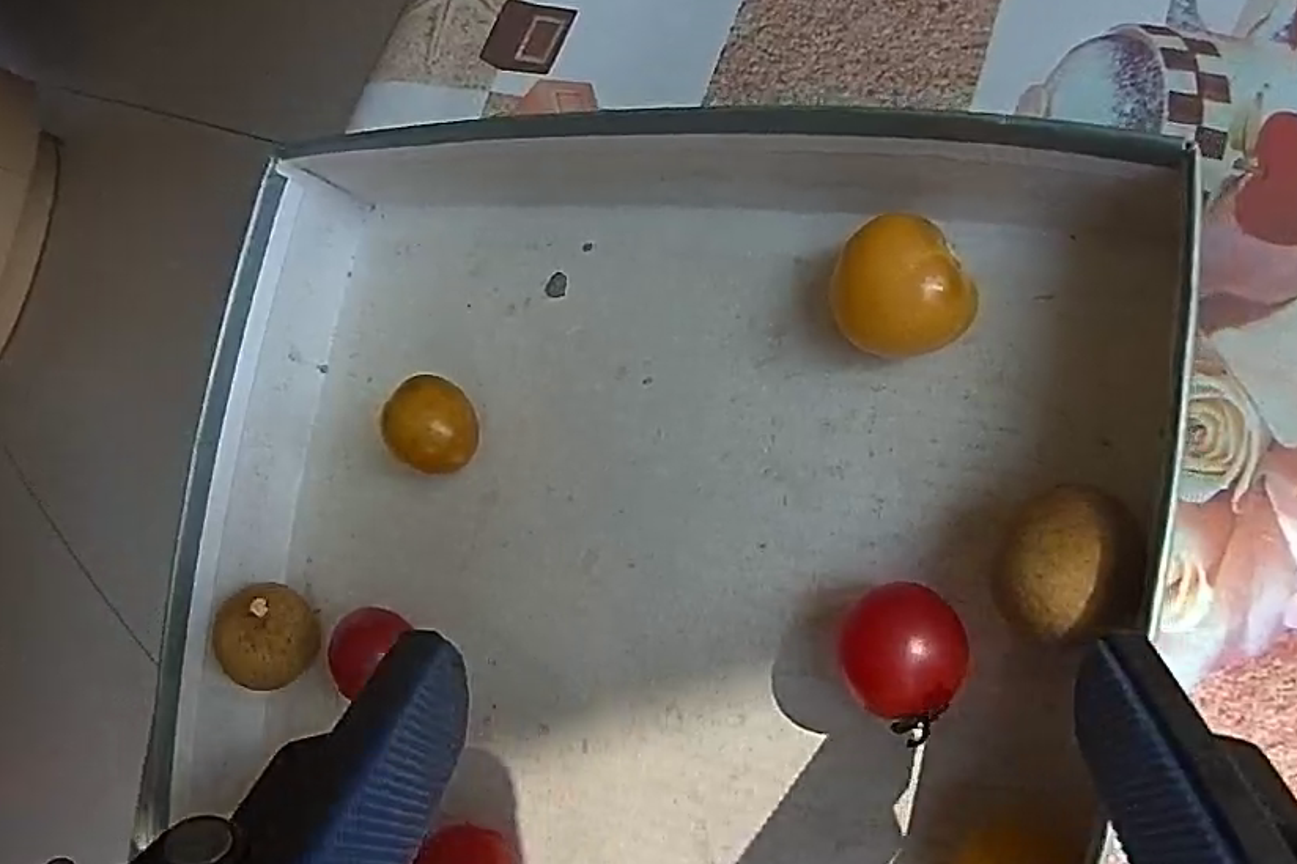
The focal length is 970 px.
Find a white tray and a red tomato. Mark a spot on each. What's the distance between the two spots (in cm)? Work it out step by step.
White tray: pixel (691, 480), depth ~ 18.8 cm
Red tomato: pixel (901, 650), depth ~ 14.6 cm
Offset across the image ~ 4.2 cm
Depth offset = 18.8 - 14.6 = 4.2 cm
Distance = sqrt(offset across the image**2 + depth offset**2) = sqrt(4.2**2 + 4.2**2) = 5.9 cm
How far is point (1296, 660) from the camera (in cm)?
14.0
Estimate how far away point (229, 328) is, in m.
0.21
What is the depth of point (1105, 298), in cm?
16.4
